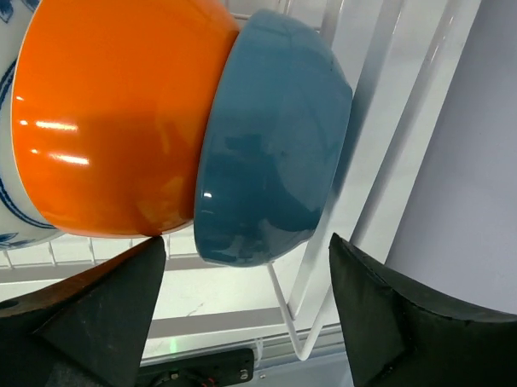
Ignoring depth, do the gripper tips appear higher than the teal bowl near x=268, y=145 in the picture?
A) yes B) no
B
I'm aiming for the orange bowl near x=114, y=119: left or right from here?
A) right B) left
B
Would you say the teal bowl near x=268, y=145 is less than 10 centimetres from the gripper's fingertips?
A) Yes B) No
A
